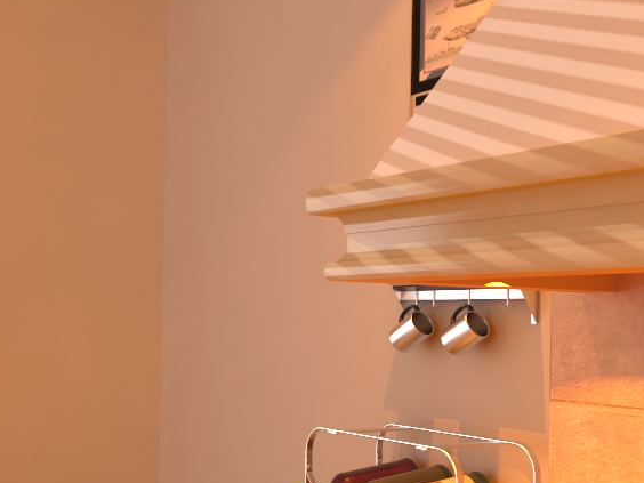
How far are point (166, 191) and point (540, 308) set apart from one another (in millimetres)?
1813

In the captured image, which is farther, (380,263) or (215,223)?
(215,223)

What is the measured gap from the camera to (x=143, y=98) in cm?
351

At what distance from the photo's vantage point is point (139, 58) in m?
3.52

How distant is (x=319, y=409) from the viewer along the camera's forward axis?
8.74 ft

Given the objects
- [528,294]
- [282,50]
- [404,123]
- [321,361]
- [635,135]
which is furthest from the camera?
[282,50]

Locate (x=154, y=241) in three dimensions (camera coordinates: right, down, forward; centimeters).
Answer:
(-58, 0, 351)

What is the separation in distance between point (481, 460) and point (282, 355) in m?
0.84

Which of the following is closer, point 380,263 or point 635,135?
point 635,135

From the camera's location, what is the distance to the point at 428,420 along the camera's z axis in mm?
2295

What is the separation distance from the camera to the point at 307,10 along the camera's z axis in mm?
2831

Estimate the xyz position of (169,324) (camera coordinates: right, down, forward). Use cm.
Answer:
(-52, 29, 345)

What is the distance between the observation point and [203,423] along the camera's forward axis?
320 cm

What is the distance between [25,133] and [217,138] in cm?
62

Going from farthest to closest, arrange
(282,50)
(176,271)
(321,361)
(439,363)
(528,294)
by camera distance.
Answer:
(176,271)
(282,50)
(321,361)
(439,363)
(528,294)

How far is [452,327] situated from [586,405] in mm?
441

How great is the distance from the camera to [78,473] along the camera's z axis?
130 inches

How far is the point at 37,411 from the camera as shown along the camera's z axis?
3234mm

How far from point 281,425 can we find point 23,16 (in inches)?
62.0

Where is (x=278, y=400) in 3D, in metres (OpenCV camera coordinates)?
(-0.12, 0.45, 2.84)

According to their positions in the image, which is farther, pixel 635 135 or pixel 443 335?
pixel 443 335

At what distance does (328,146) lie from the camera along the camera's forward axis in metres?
2.71

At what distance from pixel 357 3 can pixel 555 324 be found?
1166mm
